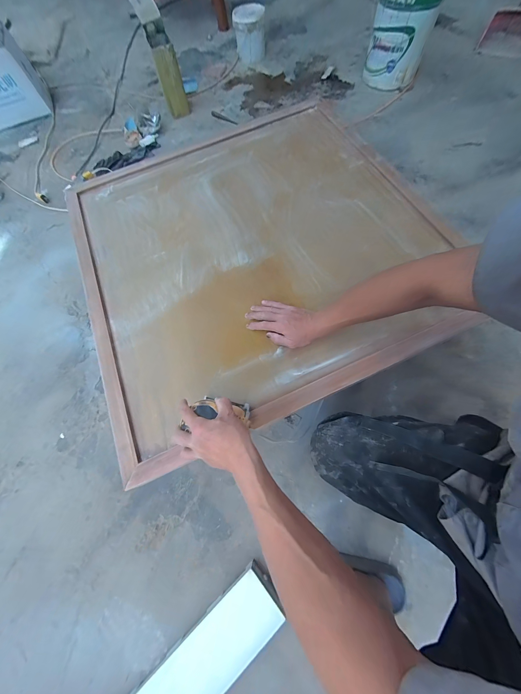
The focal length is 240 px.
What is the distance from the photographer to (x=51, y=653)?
1.898 feet

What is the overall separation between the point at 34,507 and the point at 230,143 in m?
1.274

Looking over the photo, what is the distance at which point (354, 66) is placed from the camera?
128.1cm

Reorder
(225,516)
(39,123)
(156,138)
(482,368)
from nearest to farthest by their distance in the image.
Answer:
1. (225,516)
2. (482,368)
3. (156,138)
4. (39,123)

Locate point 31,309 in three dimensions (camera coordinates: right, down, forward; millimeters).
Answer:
(-878, -144, 935)

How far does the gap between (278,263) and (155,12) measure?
1.360m

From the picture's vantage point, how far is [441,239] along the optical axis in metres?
0.603

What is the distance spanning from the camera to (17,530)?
68.2cm

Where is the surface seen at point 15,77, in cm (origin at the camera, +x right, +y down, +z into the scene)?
(-122.0, -134.0, 121.5)

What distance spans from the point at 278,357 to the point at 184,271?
1.165 feet

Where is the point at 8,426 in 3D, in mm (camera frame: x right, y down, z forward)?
(-815, 258, 789)

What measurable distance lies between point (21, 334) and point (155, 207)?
69.1 centimetres

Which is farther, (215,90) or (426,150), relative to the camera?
(215,90)

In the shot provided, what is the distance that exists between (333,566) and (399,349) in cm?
44.0

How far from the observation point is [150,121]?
125.9 cm

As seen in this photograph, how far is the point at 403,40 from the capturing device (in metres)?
1.057

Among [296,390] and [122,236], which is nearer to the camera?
[296,390]

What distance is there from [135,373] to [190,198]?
0.549m

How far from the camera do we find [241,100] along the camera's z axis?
129.3 cm

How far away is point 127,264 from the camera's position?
0.689 metres

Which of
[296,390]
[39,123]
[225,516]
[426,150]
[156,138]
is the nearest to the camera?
[296,390]

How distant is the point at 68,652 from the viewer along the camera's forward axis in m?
0.575

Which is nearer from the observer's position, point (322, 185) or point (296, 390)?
point (296, 390)
